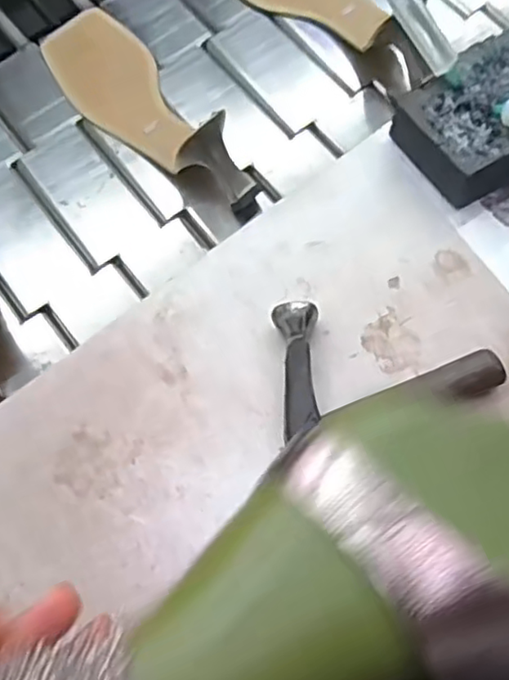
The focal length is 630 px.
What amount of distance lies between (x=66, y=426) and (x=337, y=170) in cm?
24.7

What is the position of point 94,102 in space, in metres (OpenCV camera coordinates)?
(-0.131, -0.192, 0.551)

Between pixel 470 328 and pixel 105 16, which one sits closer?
pixel 470 328

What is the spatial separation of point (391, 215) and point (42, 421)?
10.26 inches

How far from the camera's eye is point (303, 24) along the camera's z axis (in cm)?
57.9

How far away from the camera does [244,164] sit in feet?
1.71

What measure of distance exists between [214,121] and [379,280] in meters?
0.17

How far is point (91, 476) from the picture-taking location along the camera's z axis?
14.60 inches

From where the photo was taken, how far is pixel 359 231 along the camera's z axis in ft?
1.39

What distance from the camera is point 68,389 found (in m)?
0.39

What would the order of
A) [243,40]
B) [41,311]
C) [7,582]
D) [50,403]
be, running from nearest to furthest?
[7,582] → [50,403] → [41,311] → [243,40]

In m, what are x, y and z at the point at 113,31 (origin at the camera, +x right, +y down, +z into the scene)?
(-0.121, -0.262, 0.582)

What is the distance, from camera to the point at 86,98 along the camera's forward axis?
55.3cm

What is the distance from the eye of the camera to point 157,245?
0.49m

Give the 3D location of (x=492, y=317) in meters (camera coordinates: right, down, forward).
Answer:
(0.150, -0.013, 0.395)

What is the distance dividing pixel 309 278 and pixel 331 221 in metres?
0.04

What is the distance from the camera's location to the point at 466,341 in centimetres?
38.9

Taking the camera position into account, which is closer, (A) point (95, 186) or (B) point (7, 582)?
(B) point (7, 582)

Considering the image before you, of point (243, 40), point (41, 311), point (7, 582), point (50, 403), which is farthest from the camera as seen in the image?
point (243, 40)

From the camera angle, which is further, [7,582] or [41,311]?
[41,311]

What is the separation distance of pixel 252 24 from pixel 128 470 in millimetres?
414

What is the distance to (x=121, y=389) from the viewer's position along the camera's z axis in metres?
0.39

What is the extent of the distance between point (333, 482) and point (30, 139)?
0.47 metres
